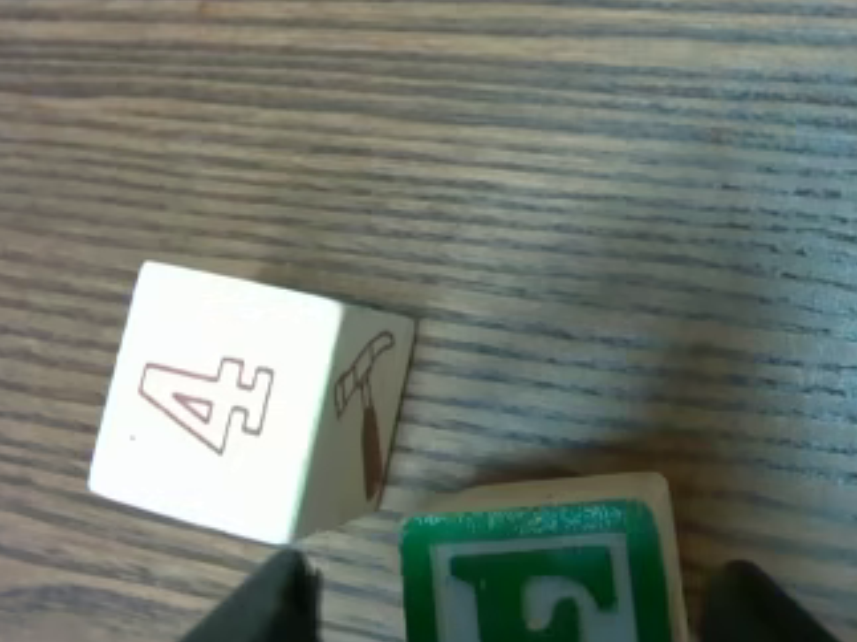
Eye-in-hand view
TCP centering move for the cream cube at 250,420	0.034 m left; 0.012 m up
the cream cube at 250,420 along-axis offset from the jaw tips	0.017 m
